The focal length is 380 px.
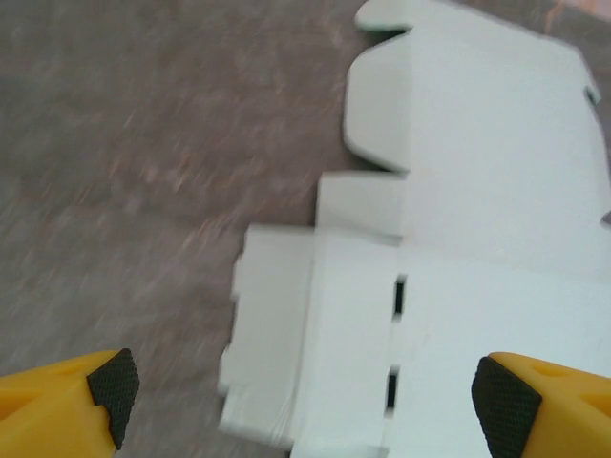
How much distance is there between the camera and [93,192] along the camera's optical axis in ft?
0.610

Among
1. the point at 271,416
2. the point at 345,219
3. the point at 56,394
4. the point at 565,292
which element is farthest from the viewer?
the point at 565,292

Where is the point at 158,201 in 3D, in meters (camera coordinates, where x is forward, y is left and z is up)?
(0.193, 0.073, 0.015)

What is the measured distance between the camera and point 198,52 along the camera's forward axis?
0.704 feet

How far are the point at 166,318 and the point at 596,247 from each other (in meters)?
0.265

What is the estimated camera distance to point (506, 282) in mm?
213

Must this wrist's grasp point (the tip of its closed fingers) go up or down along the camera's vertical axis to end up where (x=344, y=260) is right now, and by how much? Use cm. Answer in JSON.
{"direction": "up", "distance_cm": 2.0}

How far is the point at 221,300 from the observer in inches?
7.58

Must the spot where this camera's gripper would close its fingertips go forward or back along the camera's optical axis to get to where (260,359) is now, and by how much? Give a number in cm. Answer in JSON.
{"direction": "forward", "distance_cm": 8.5}

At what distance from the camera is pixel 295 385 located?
0.172 metres

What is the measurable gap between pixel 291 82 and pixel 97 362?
191 millimetres

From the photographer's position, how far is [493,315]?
0.674 ft

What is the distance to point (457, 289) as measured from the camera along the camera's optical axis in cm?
20.1

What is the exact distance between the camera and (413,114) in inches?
8.67

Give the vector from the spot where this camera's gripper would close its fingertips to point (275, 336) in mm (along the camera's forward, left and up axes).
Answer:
(85, 13, -16)

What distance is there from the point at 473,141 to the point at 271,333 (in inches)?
6.55

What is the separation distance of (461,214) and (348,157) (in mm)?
73

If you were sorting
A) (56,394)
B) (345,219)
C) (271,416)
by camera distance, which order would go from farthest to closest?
1. (345,219)
2. (271,416)
3. (56,394)

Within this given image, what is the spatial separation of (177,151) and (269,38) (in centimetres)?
9.2

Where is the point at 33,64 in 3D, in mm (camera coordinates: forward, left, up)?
(190, 136, 85)

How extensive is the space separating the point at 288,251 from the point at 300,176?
0.169 feet

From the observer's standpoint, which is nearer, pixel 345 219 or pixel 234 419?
pixel 234 419

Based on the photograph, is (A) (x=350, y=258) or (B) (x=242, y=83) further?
(B) (x=242, y=83)

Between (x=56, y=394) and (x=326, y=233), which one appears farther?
(x=326, y=233)

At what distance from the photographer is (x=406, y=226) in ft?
0.657

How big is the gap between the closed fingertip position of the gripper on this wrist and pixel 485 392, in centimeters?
4.3

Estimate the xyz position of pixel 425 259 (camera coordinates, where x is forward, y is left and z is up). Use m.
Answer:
(0.199, -0.066, -0.015)
